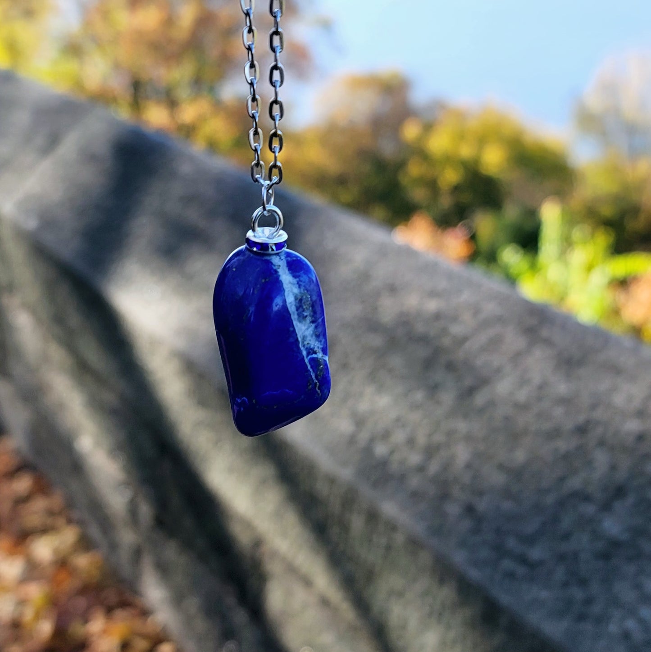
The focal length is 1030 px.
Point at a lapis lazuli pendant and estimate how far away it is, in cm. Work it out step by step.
Location: (271, 333)
Opposite edges: (263, 227), (279, 427)
Size in the image = sqrt((279 - 263)^2 + (427 - 227)^2) = 201 px
True size: about 2.6 cm
Distance from the camera = focal length * true size / size in the image = 1030 * 2.6 / 201 = 13.3 cm
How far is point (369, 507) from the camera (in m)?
0.14
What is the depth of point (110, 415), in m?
0.16
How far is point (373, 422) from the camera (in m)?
0.14
